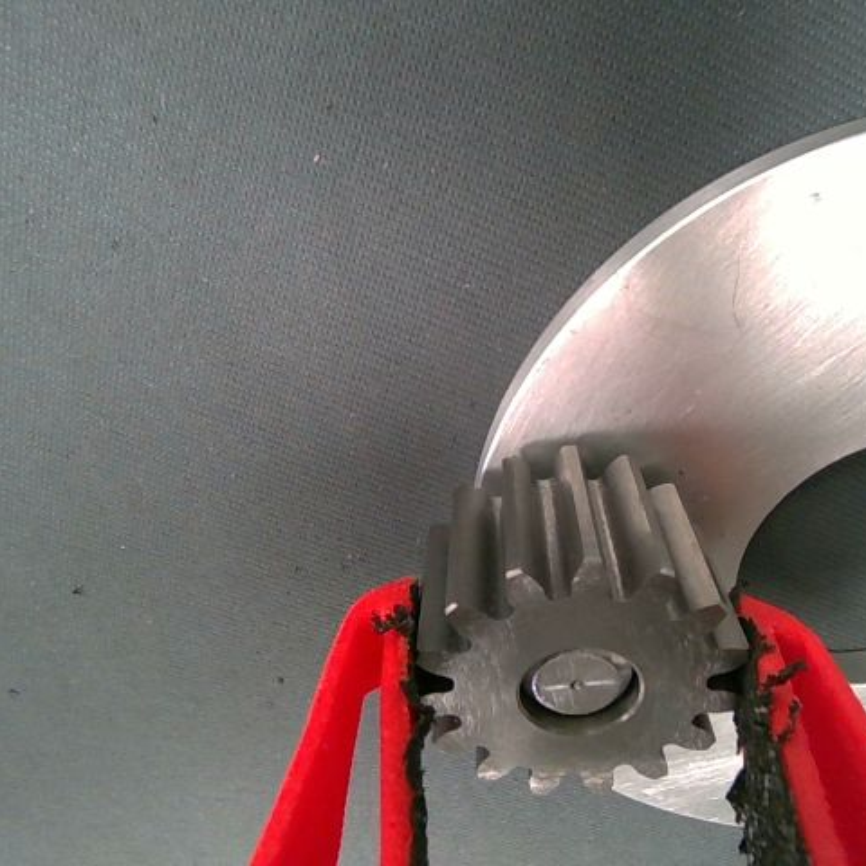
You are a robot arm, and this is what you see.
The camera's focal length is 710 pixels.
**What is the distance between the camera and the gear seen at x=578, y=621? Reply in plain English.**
It's 8.0 cm away.

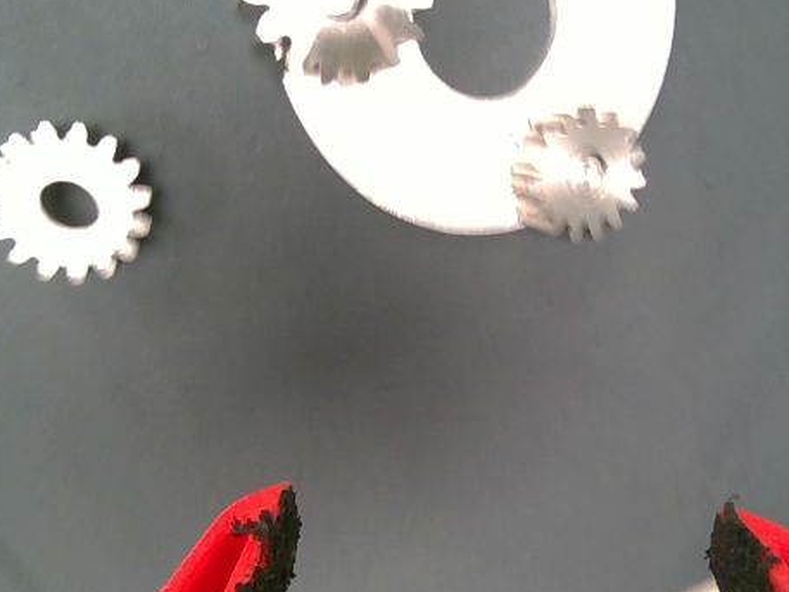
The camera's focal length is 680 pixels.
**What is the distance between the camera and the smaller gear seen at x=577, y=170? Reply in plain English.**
It's 22.0 cm away.

